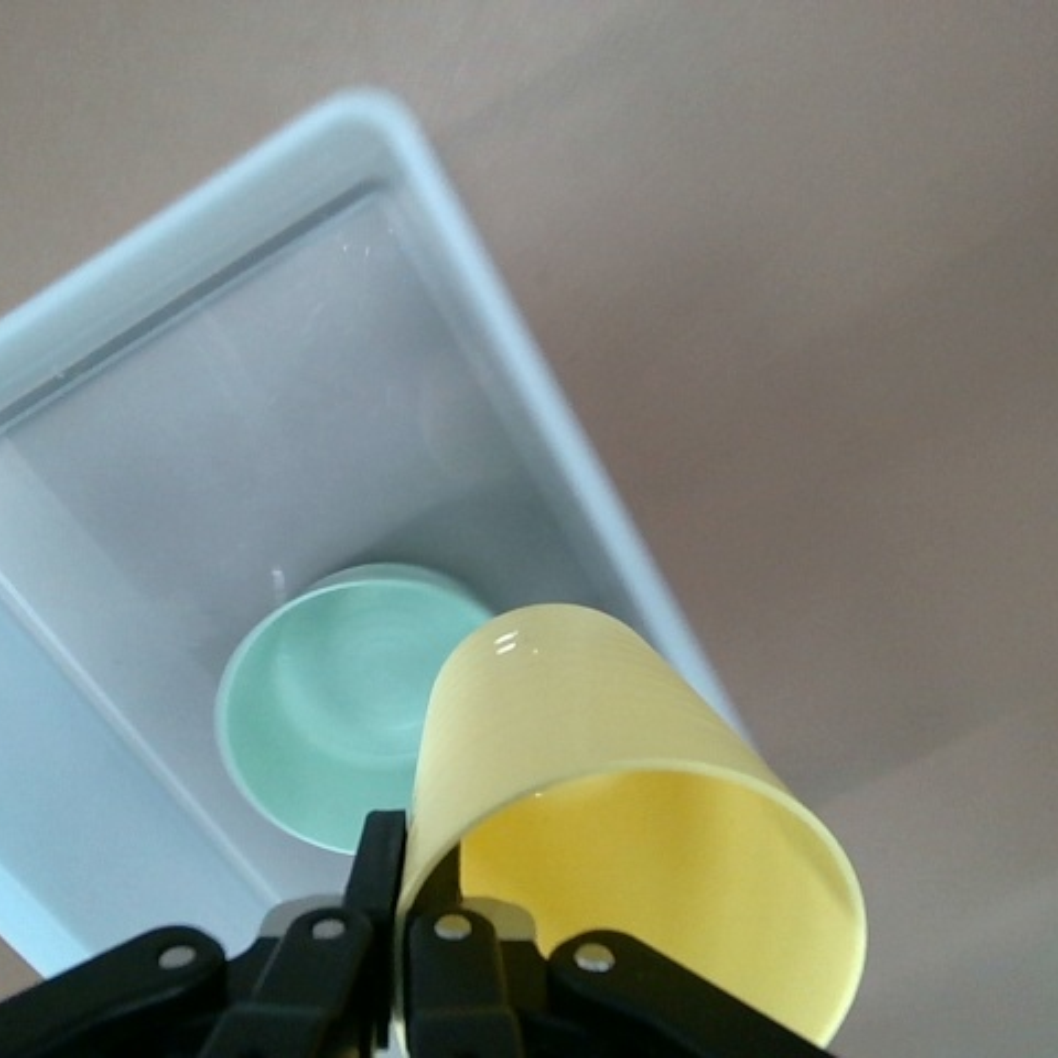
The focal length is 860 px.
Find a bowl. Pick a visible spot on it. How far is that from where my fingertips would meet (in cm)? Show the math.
Where the fingertips would meet: pixel (411, 861), depth ≈ 16.4 cm
Bowl: pixel (316, 704), depth ≈ 36.3 cm
Forward = object depth - fingertip depth = 36.3 - 16.4 = 19.9 cm
Right of the fingertips ≈ -5.3 cm
Down from the fingertips ≈ 0.8 cm
Total distance = √(forward² + right² + down²) = √(19.9² + (-5.3)² + 0.8²) = 20.6 cm
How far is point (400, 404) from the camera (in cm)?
31.8
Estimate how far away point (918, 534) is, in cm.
34.7
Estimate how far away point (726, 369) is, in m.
0.319
